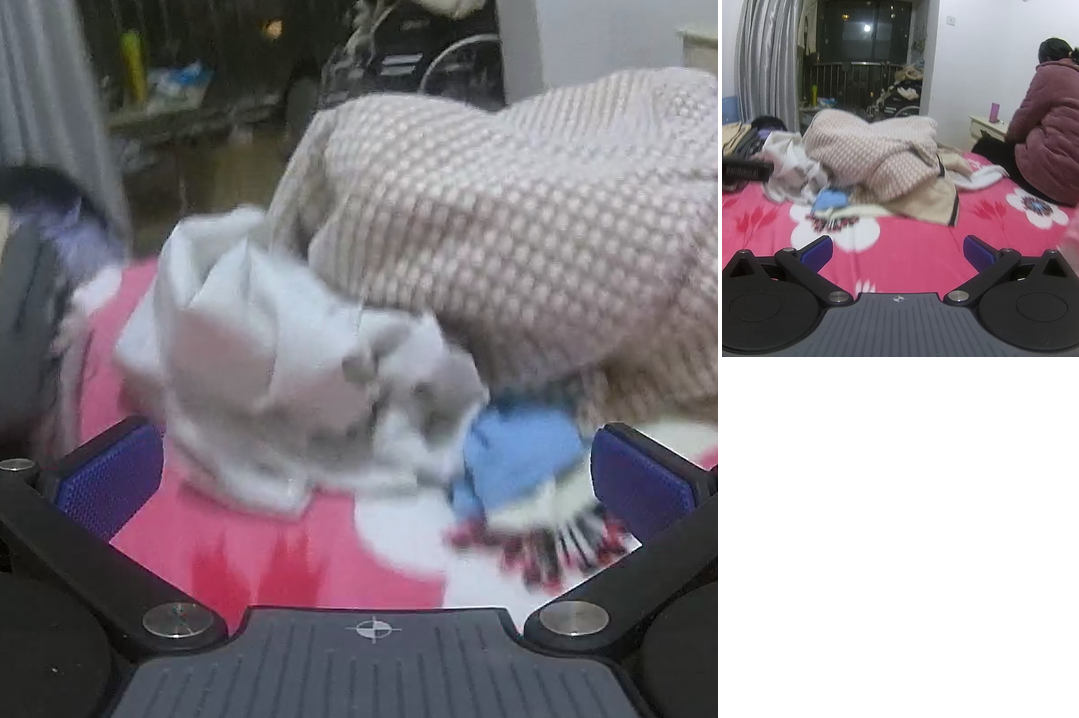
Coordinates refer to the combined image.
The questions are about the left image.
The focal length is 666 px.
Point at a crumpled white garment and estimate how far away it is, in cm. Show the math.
Location: (284, 360)
Opposite edges: (147, 297), (442, 483)
Apparent size = √((442 - 147)² + (483 - 297)²) = 349 px
True size ≈ 21.2 cm
Depth = focal length · true size / apparent size = 666 · 21.2 / 349 = 40.5 cm
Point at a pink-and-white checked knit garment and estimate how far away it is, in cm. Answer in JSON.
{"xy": [552, 226], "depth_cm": 37.0}
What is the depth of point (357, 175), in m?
0.42
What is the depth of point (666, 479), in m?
0.10
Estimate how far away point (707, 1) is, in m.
1.59
